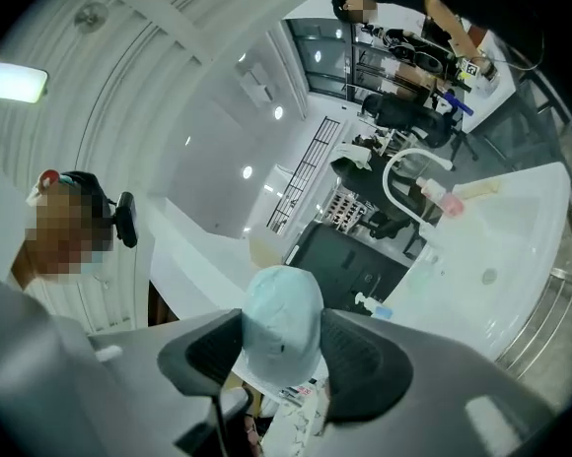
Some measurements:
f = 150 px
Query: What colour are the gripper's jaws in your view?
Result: The gripper's jaws are black.
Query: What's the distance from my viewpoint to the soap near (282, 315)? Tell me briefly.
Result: Somewhere near 0.3 feet.
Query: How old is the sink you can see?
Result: Can't tell from the photo.
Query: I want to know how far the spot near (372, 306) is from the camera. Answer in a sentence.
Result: The spot near (372, 306) sits about 1.6 feet away.
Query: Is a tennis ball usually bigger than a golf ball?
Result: Yes, a tennis ball is usually bigger than a golf ball.
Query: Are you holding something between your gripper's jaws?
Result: Yes, there is a pale, rounded object between the jaws.
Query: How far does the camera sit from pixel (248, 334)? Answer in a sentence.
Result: Pixel (248, 334) sits about 0.3 feet away.
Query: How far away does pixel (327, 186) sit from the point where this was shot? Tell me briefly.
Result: 19.0 feet from the camera.
